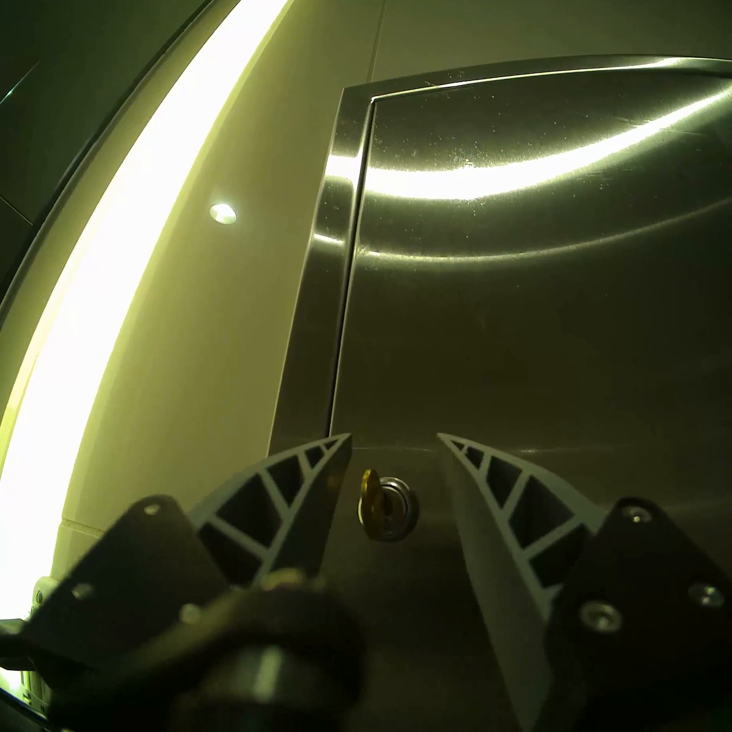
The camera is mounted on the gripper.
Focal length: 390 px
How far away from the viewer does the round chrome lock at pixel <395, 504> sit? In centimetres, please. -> 13 centimetres
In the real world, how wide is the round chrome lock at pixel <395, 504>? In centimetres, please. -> 2 centimetres
